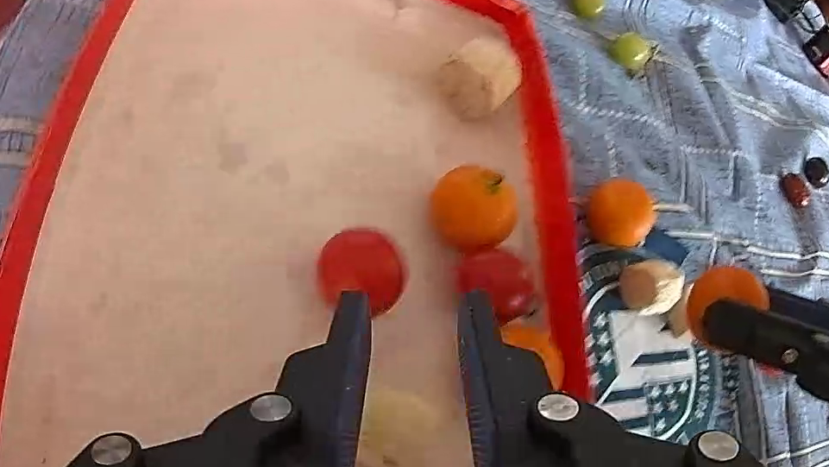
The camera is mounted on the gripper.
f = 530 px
Query: Looking at the gripper camera image, is the orange fruit at column 474, row 211 narrower than 2 centimeters?
(A) Yes (B) No
Result: (B)
Query: Seen from the wrist camera, is moving the orange fruit at column 474, row 211 toward the cloth at column 728, row 110 a move to the right or to the left?
(A) left (B) right
Result: (B)
Query: Can you tell whether the cloth at column 728, row 110 is farther from the camera or closer to it than the orange fruit at column 474, row 211?
(A) farther (B) closer
Result: (A)
